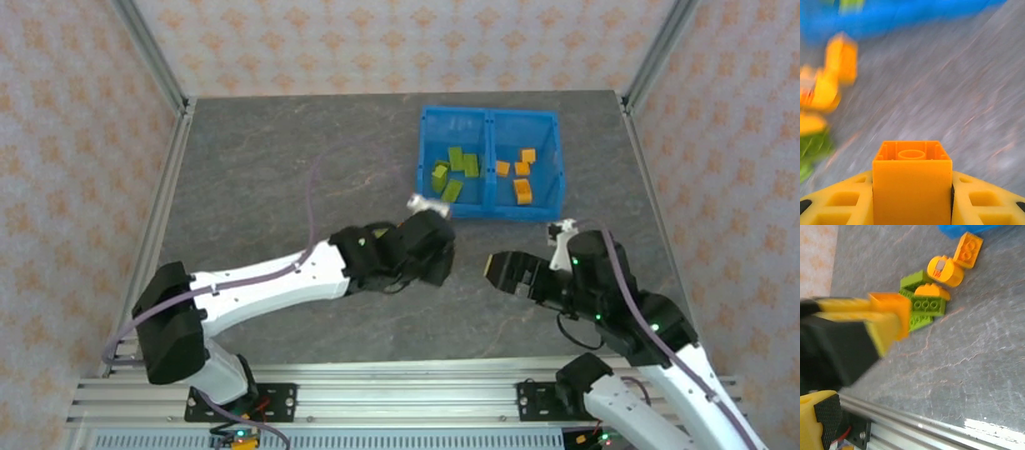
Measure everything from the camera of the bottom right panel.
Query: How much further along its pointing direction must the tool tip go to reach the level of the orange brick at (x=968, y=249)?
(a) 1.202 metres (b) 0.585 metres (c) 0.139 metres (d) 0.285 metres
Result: d
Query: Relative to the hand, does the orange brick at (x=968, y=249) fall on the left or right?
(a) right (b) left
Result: a
